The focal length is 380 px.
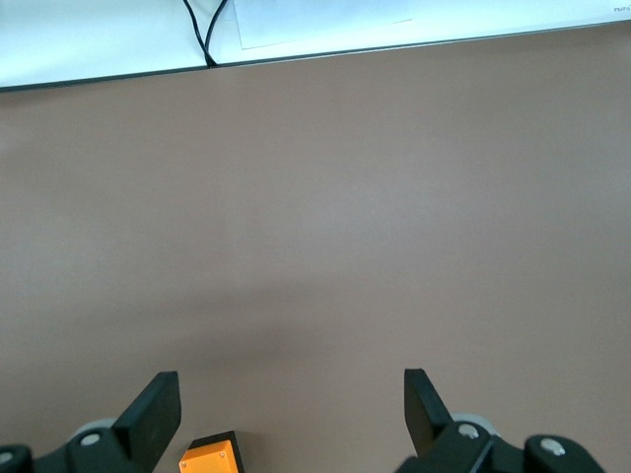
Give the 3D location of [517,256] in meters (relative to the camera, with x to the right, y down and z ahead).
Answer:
(0.327, 0.031, 0.623)

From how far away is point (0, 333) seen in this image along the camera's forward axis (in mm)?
622

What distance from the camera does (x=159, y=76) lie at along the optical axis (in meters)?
0.631

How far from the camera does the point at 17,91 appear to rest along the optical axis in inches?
24.90

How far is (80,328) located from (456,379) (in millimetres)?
623

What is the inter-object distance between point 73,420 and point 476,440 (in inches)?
28.56

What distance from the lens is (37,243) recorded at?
2.052ft

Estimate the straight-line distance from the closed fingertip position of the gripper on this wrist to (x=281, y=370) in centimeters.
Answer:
48.5

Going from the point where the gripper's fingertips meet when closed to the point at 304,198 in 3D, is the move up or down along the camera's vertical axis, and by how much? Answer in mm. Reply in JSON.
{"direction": "up", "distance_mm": 124}

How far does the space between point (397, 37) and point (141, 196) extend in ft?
1.639

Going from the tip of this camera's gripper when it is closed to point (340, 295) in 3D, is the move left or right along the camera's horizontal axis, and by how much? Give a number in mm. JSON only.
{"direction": "right", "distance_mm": 48}

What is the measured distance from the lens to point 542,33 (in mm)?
628

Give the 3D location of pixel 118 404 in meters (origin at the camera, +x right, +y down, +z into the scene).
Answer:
(-0.326, 0.273, 0.620)

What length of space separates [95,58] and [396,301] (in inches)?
25.28

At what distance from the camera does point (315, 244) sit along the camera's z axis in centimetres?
62.4

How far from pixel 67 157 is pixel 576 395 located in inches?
36.48

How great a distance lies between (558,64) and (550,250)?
1.016ft

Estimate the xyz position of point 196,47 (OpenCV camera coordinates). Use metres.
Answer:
(-0.202, -0.317, 0.631)

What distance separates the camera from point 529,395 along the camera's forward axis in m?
0.618

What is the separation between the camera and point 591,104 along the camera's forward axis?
2.052 ft

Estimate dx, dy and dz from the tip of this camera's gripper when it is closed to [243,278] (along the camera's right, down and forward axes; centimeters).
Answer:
(-11.1, 0.6, 46.0)

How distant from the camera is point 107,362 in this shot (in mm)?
621
